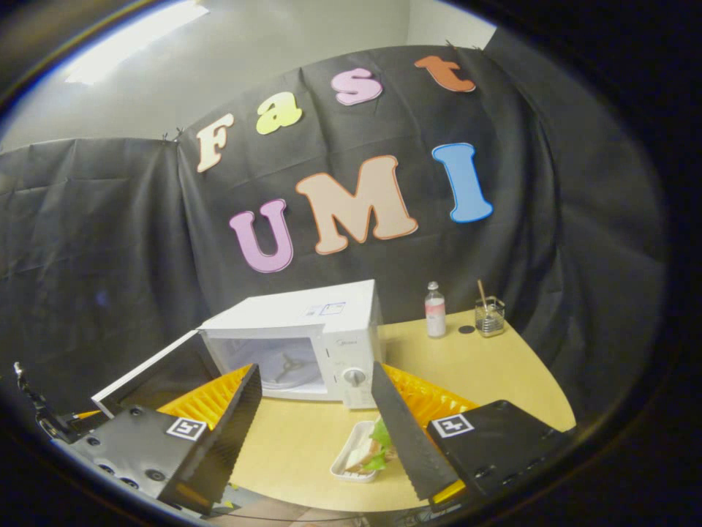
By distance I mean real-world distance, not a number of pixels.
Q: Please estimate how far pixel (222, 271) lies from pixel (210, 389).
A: 103.7 cm
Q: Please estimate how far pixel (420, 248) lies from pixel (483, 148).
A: 48.5 cm
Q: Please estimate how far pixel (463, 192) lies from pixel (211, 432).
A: 84.9 cm
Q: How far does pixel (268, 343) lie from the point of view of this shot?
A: 69.4 cm
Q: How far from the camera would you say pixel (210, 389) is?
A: 9.3 cm
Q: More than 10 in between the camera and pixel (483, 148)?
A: yes
